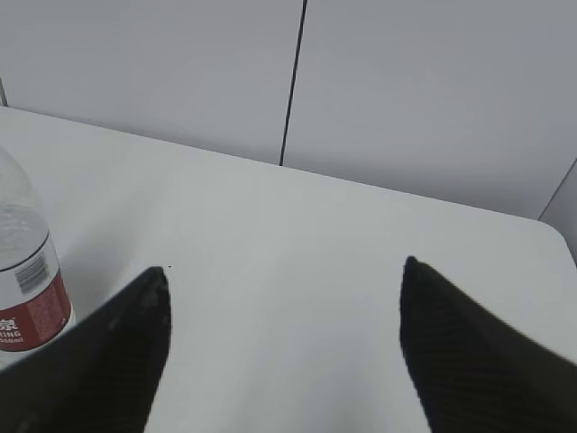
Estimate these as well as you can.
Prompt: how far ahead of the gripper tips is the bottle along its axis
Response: 16.3 centimeters

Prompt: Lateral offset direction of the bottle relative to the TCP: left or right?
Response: left

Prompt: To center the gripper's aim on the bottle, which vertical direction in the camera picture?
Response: down

